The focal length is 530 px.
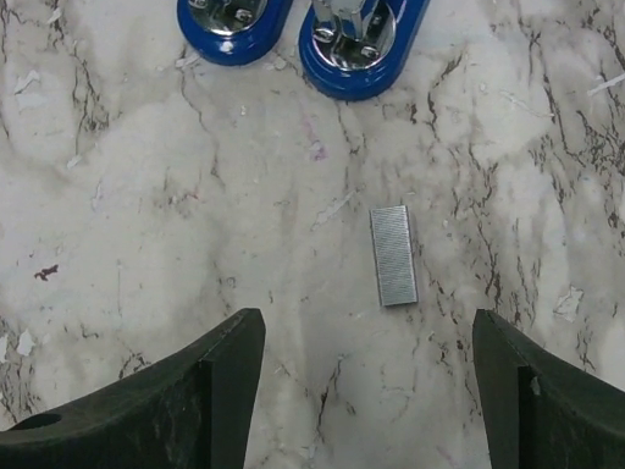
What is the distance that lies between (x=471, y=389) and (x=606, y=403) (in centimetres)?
10.0

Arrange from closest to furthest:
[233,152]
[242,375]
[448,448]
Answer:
[242,375]
[448,448]
[233,152]

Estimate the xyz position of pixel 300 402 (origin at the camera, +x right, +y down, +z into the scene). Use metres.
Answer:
(-0.004, 0.057, 0.181)

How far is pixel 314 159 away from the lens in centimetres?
18.8

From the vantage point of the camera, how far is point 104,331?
0.647ft

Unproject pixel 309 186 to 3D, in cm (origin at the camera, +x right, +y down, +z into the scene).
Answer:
(0.0, -1.7, 18.7)

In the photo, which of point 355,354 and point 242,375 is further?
point 355,354

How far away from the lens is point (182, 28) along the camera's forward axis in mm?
194

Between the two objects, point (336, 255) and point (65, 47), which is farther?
point (65, 47)

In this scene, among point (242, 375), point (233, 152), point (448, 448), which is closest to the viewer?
point (242, 375)

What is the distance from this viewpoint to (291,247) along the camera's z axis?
0.187 meters

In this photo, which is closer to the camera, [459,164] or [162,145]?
[459,164]

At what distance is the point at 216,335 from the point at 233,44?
0.362ft

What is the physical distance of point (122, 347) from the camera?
195mm

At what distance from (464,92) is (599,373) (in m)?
0.106

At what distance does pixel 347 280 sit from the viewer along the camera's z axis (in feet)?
0.595

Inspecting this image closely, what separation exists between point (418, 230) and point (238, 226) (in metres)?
0.063

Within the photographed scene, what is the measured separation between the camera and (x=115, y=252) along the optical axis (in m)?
0.199

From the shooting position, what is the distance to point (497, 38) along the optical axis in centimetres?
17.9

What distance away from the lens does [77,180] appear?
0.204 meters

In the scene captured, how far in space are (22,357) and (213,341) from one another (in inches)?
4.65

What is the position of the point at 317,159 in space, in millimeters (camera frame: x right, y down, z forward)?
(3, -26, 187)

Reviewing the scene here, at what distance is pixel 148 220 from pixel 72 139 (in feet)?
0.136
